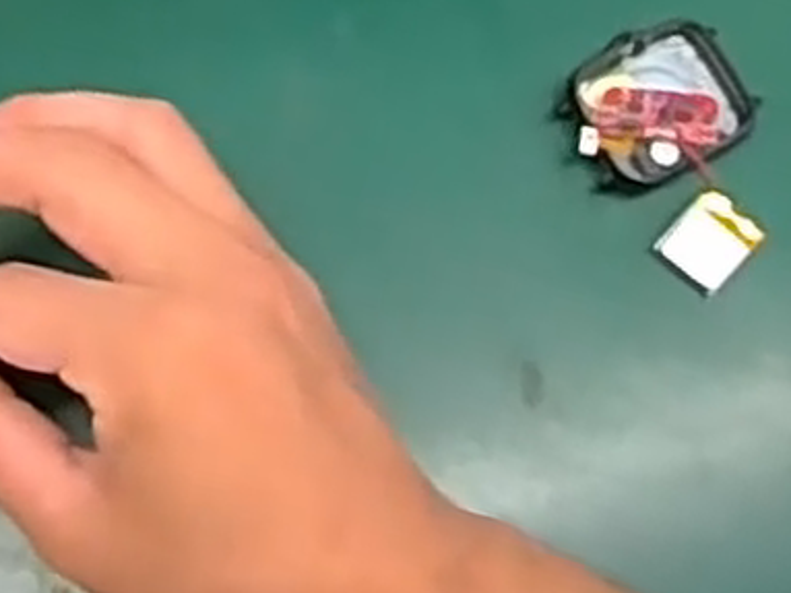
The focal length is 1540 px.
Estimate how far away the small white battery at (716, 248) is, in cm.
40.4
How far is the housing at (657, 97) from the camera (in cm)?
41.2
